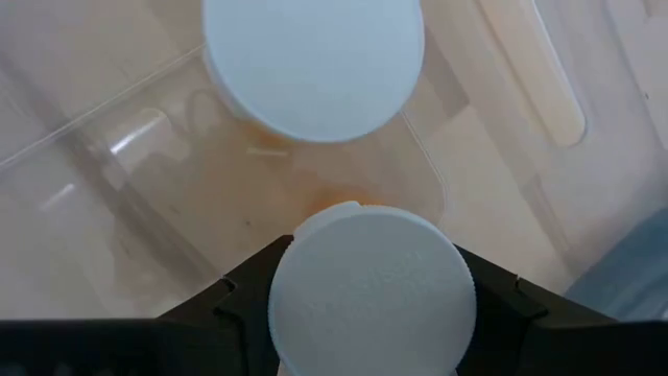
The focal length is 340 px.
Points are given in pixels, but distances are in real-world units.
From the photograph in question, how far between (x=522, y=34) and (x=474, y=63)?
0.030 meters

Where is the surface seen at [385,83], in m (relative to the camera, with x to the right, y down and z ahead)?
(0.011, -0.021, 0.067)

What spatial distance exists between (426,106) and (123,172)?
0.125 meters

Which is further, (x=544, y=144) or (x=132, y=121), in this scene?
(x=544, y=144)

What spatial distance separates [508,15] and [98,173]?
187mm

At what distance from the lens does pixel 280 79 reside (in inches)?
2.45

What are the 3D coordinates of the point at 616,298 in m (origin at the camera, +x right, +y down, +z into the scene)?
(0.151, 0.057, 0.177)

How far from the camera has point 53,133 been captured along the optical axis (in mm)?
117

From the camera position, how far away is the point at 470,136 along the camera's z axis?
15.6 centimetres

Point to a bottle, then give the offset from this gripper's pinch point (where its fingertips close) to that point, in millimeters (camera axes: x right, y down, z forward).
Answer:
[373,298], offset (-2, 3, -42)

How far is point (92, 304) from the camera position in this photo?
0.407ft

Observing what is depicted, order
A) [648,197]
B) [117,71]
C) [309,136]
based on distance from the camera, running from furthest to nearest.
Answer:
1. [648,197]
2. [117,71]
3. [309,136]

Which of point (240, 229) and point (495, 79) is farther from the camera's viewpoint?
point (495, 79)

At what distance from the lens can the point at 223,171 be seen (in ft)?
0.431

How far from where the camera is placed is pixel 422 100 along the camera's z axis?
14.9cm

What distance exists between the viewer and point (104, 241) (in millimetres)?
123

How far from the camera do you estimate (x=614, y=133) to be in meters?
0.177

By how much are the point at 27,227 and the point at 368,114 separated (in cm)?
12.8
